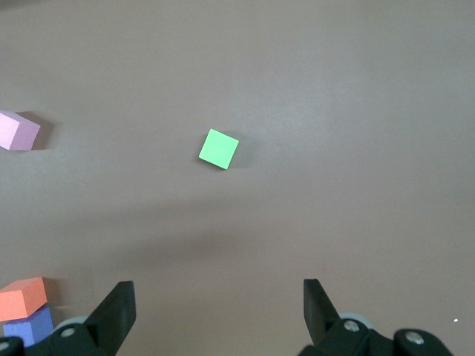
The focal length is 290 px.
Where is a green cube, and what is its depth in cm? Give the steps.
Location: (219, 149)
Opposite edges: (212, 164), (225, 134)
Span in pixels = √((225 - 212)² + (164 - 134)²) = 33 px
True span ≈ 6.3 cm
Depth = focal length × true span / span in pixels = 290 × 6.3 / 33 = 55.4 cm
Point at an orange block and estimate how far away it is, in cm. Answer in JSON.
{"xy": [23, 295], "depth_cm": 57.3}
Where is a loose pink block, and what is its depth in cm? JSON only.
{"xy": [18, 131], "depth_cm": 56.3}
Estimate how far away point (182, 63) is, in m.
0.60
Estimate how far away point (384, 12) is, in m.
0.59
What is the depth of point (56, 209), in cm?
63.0
